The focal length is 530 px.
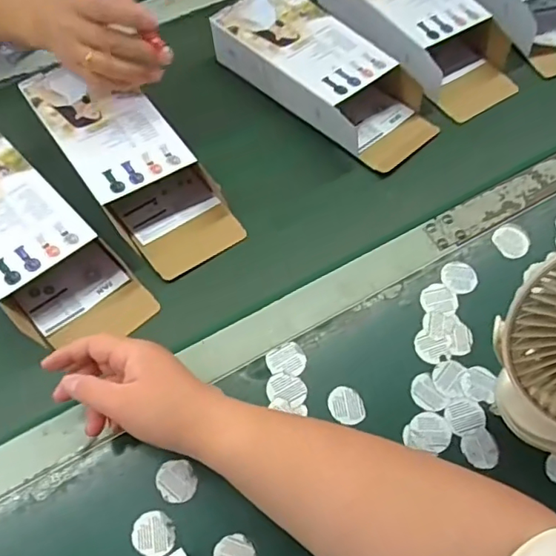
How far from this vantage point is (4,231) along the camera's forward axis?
459mm

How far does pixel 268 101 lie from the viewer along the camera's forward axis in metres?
0.614

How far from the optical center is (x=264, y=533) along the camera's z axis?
0.378 metres

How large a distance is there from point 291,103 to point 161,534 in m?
0.433

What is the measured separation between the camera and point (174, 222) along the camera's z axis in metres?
0.530

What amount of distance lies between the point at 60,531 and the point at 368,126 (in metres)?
0.479

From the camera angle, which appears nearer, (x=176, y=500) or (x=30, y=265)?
(x=176, y=500)

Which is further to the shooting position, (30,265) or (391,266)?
(391,266)

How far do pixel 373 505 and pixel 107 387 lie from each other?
199 mm

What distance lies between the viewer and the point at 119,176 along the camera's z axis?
0.488 meters

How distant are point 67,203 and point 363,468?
33.8 cm

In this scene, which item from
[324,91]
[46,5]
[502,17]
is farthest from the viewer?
[502,17]

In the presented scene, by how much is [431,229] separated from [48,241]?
345 millimetres

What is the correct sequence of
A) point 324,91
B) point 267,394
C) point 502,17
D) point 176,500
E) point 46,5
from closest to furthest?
point 176,500 < point 267,394 < point 46,5 < point 324,91 < point 502,17

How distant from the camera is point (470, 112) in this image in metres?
0.584

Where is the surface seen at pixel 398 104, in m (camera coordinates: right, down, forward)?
(0.129, -0.180, 0.596)

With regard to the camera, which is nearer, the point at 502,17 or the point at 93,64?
the point at 93,64

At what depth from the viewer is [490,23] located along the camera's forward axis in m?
0.596

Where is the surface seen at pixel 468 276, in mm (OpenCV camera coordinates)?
(174, 1, 486)

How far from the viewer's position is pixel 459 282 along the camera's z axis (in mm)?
483

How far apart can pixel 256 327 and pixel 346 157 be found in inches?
8.52

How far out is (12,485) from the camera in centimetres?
39.3

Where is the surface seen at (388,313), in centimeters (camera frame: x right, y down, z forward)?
(9.8, 3.4, 46.8)
